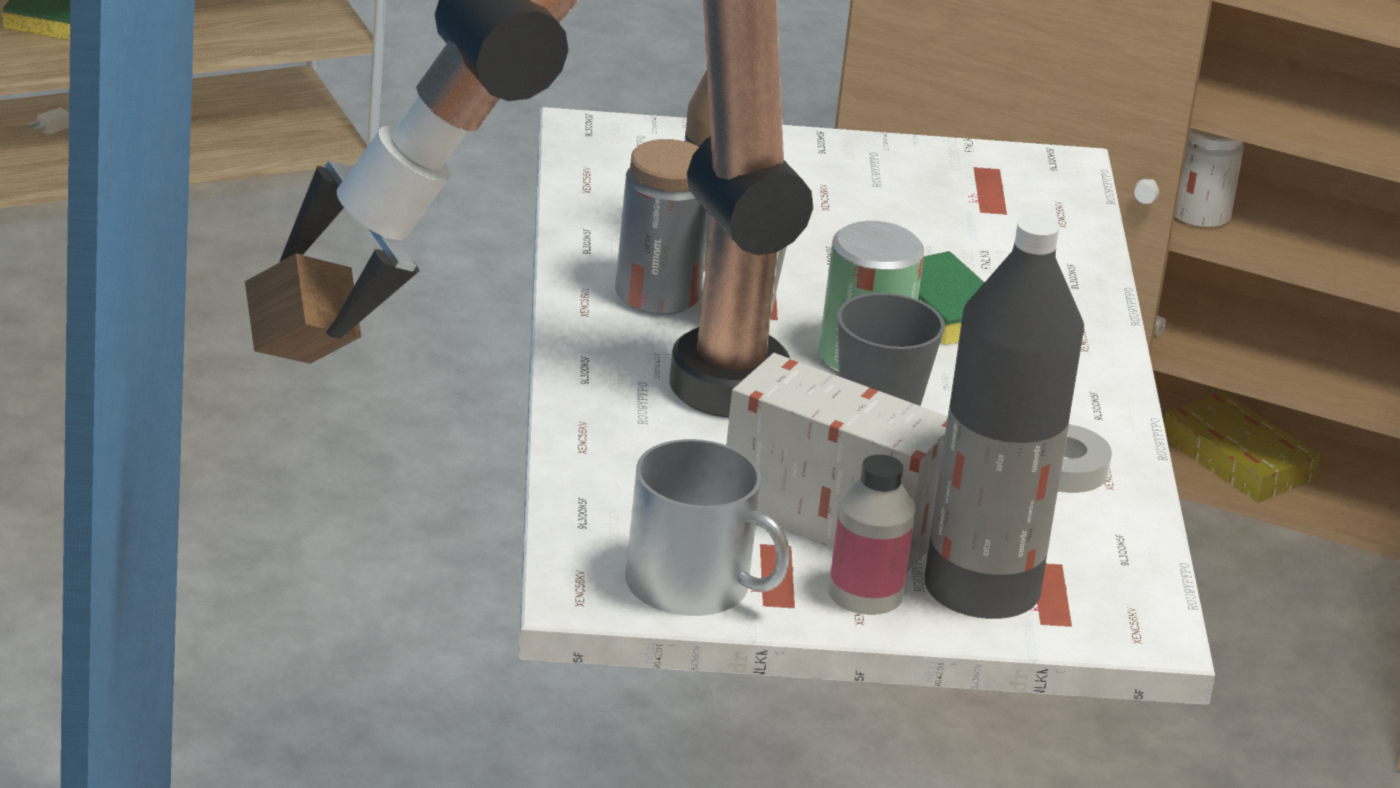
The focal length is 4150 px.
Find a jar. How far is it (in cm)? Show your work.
Position in the image: (660, 231)
Edges: (656, 314), (672, 139)
Span in pixels = sqrt((672 - 656)^2 + (314 - 139)^2) = 176 px
Physical span ≈ 14.4 cm
Depth = focal length * physical span / span in pixels = 4150 * 14.4 / 176 = 339.5 cm
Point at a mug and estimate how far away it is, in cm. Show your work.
Position in the image: (698, 528)
Edges: (702, 615), (719, 443)
Span in pixels = sqrt((719 - 702)^2 + (615 - 443)^2) = 173 px
Physical span ≈ 12.9 cm
Depth = focal length * physical span / span in pixels = 4150 * 12.9 / 173 = 309.5 cm
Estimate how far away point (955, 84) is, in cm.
467.3
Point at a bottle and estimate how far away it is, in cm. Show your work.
Position in the image: (872, 539)
Edges: (862, 613), (884, 455)
Span in pixels = sqrt((884 - 862)^2 + (613 - 455)^2) = 160 px
Physical span ≈ 12.1 cm
Depth = focal length * physical span / span in pixels = 4150 * 12.1 / 160 = 313.8 cm
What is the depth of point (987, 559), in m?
3.04
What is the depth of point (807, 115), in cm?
555.6
